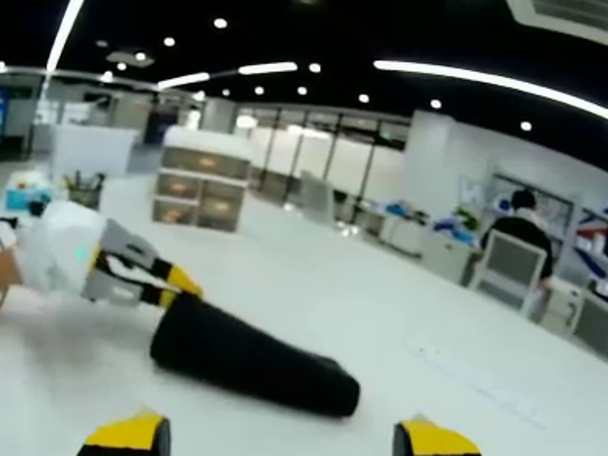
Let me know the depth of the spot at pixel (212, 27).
389.4cm.

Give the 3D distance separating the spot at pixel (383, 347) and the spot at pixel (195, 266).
35.7cm.

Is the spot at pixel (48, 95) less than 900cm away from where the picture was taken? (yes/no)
Yes.

